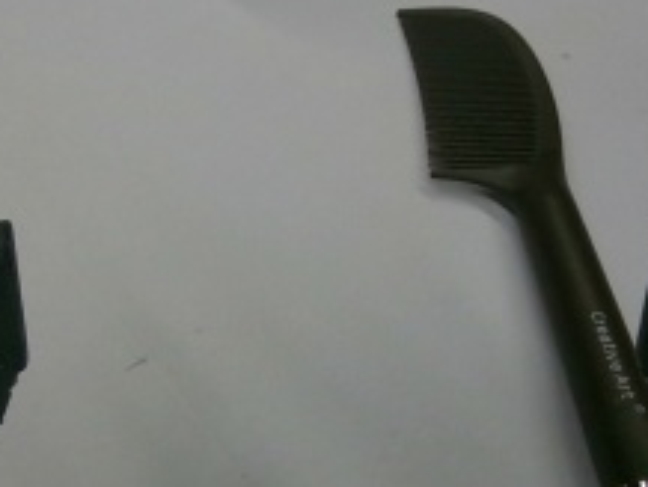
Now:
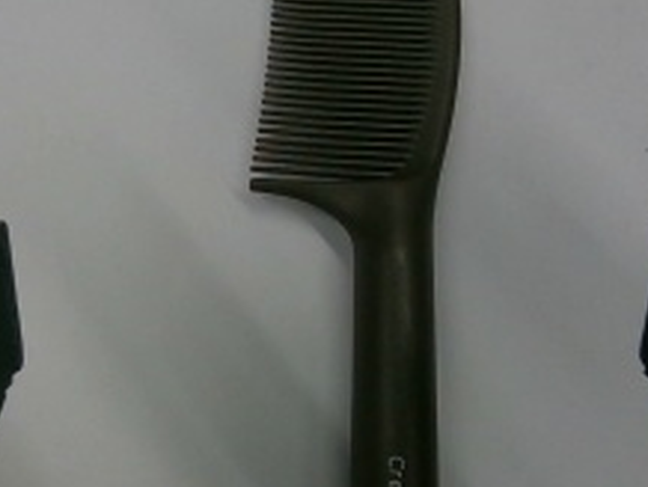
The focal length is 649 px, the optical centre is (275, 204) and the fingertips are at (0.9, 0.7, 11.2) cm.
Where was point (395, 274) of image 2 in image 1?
[553, 209]
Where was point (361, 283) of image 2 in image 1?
[525, 226]
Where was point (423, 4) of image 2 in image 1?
[520, 73]
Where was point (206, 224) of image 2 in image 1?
[399, 206]
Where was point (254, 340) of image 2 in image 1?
[444, 284]
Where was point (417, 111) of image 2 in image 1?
[532, 125]
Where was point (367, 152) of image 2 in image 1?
[505, 148]
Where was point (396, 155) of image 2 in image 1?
[527, 147]
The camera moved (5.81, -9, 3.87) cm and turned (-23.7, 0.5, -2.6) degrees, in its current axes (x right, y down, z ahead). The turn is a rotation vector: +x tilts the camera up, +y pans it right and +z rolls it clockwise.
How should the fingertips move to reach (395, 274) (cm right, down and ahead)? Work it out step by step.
Match in image 1: (553, 209)
Lens distortion: small
Without the rotation = (553, 209) rotated by (23.7, -0.5, 2.6) degrees = (575, -60)
Shift in y = -60 − 274 = -334 px
Pixels from centre = -60 − 204 = -264 px
Depth = (focal length × move down − pixels from centre × move ahead) / shift = (649 × (-9) − (-264) × 3.87) / (-334) = (-5841 − (-1021.68)) / (-334) = -4819.32 / (-334) = 14.4 cm
Right of the camera = (x − centre x) × depth / focal length = (395 − 275) × 14.4 / 649 = 2.7 cm
Down from the camera = (y − centre y) × depth / focal length = (274 − 204) × 14.4 / 649 = 1.6 cm
Offset = (right, down, depth) − fingertips = (2.7, 1.6, 14.4) − (0.9, 0.7, 11.2) = (1.8, 0.9, 3.2) cm
Between the fingers? no
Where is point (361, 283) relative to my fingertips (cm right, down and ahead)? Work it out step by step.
Match in image 1: (525, 226)
Lens distortion: small
Without the rotation = (525, 226) rotated by (23.7, -0.5, 2.6) degrees = (541, -42)
Shift in y = -42 − 283 = -325 px
Pixels from centre = -42 − 204 = -246 px
Depth = (focal length × move down − pixels from centre × move ahead) / shift = (649 × (-9) − (-246) × 3.87) / (-325) = (-5841 − (-952.02)) / (-325) = -4888.98 / (-325) = 15.0 cm
Right of the camera = (x − centre x) × depth / focal length = (361 − 275) × 15.0 / 649 = 2.0 cm
Down from the camera = (y − centre y) × depth / focal length = (283 − 204) × 15.0 / 649 = 1.8 cm
Offset = (right, down, depth) − fingertips = (2.0, 1.8, 15.0) − (0.9, 0.7, 11.2) = (1.1, 1.1, 3.8) cm
Between the fingers? no
